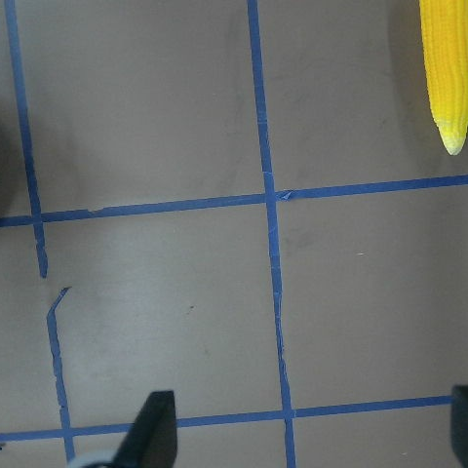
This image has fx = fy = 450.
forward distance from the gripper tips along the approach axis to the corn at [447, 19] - 28 cm
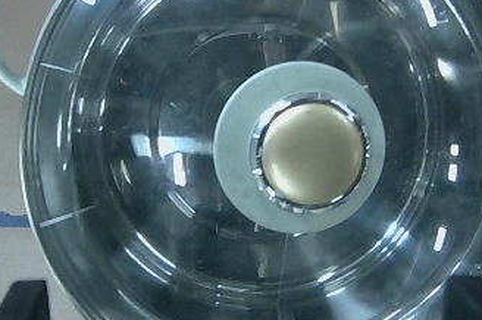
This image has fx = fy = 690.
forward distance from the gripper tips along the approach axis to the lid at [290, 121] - 10 cm
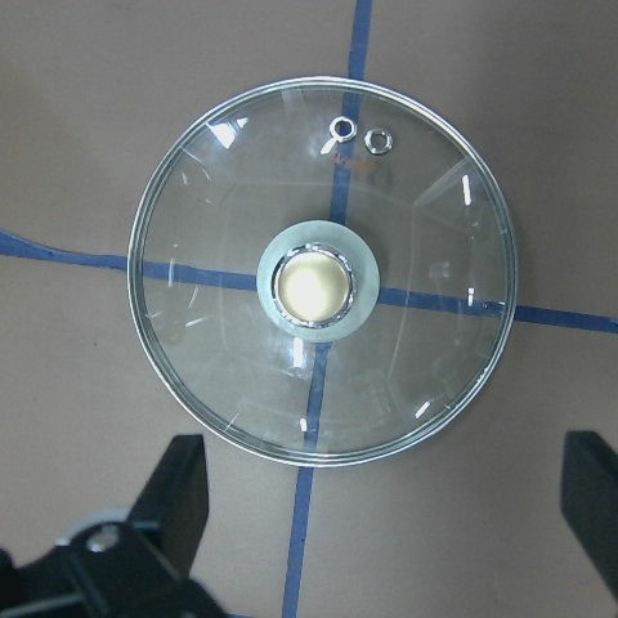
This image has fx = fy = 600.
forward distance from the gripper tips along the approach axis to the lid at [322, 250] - 16 cm
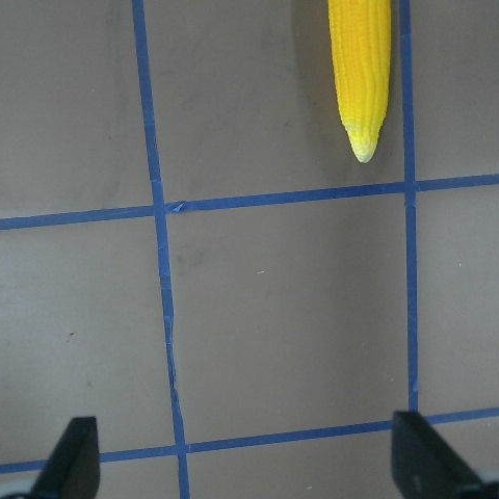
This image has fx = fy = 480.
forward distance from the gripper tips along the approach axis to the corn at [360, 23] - 25 cm
